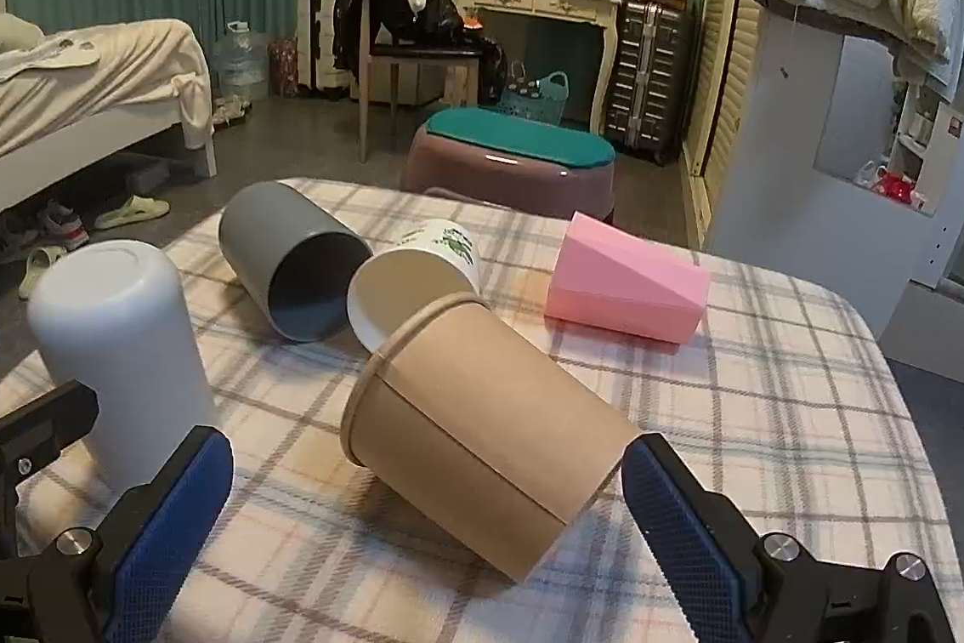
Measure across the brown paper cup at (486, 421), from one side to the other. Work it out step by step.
Real span ≈ 7.3 cm
Opposite edges: (417, 507), (543, 353)
Span in pixels = sqrt((543 - 417)^2 + (507 - 353)^2) = 199 px
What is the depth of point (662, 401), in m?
0.273
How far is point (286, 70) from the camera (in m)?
2.748
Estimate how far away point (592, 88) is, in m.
2.225
